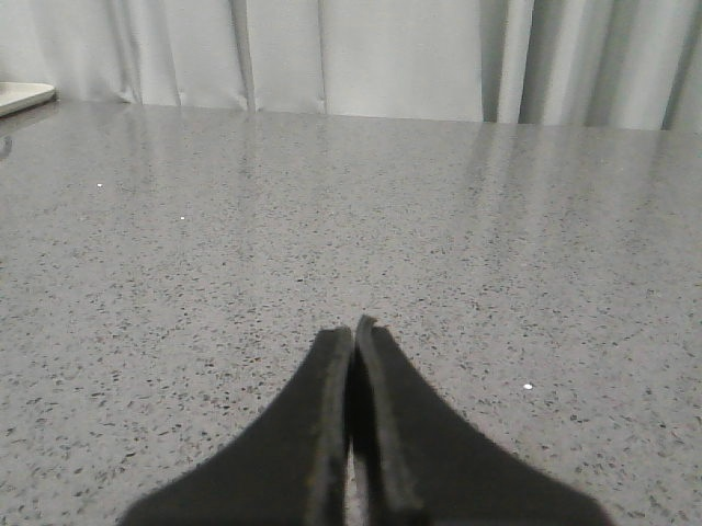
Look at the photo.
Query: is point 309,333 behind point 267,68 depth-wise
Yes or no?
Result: no
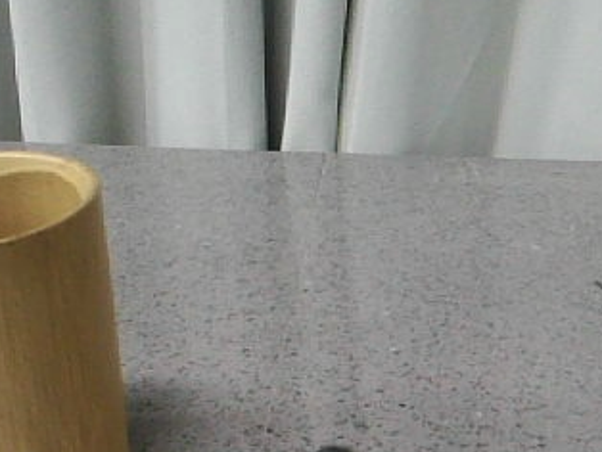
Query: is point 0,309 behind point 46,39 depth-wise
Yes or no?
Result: no
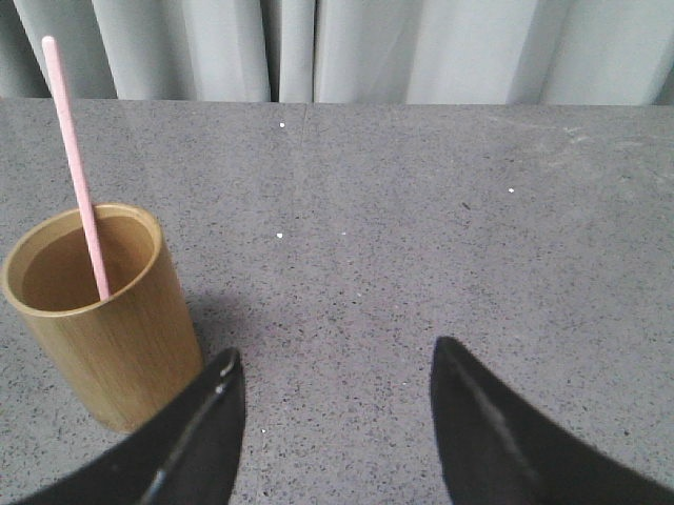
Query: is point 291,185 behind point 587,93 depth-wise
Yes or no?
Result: no
